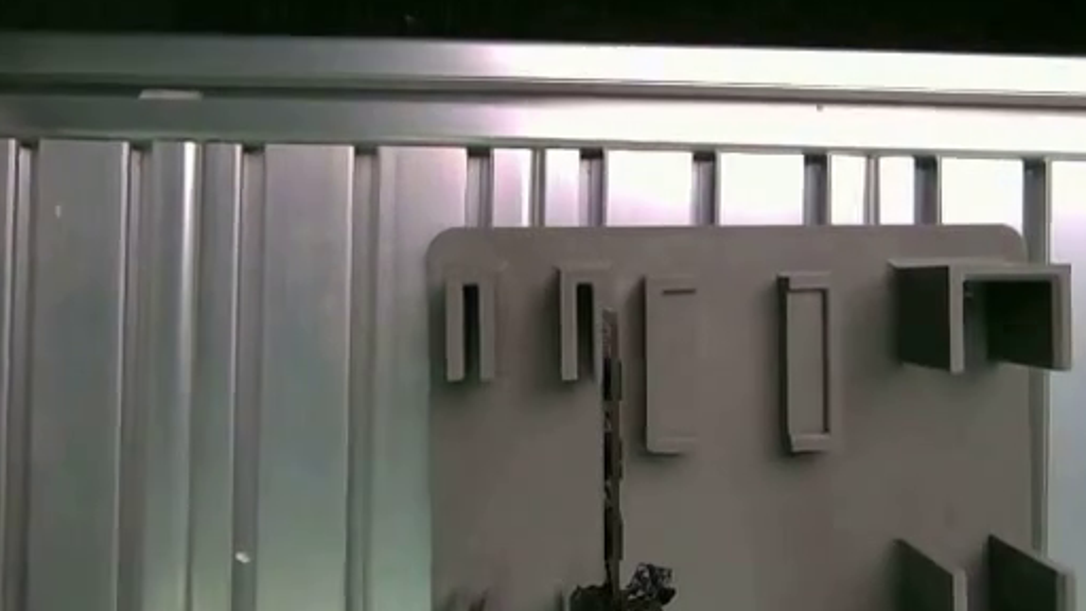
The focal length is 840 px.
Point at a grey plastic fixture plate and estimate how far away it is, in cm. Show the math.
Location: (832, 478)
Endpoints: (433, 489), (1038, 489)
Size in the image = 1038 - 433 = 605 px
Physical size: about 21.0 cm
Distance from the camera = focal length * physical size / size in the image = 840 * 21.0 / 605 = 29.2 cm
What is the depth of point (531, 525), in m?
0.287
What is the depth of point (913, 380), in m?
0.290
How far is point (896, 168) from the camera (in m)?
0.297
